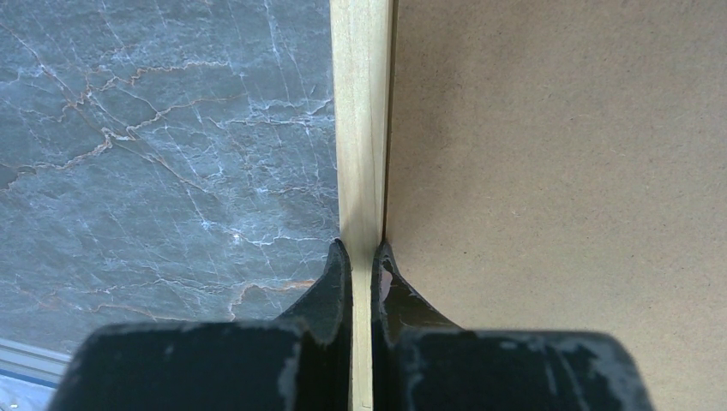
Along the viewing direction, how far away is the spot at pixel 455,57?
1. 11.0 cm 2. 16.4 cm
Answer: 1
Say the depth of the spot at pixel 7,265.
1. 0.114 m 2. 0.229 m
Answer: 2
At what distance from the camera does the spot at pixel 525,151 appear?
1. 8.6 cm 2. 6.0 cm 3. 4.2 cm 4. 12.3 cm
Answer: 4
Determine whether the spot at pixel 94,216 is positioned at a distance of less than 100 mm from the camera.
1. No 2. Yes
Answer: 1
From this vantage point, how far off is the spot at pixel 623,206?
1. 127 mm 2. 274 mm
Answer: 1
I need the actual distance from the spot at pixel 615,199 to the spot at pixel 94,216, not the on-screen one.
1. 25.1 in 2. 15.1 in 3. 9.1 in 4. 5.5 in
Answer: 3
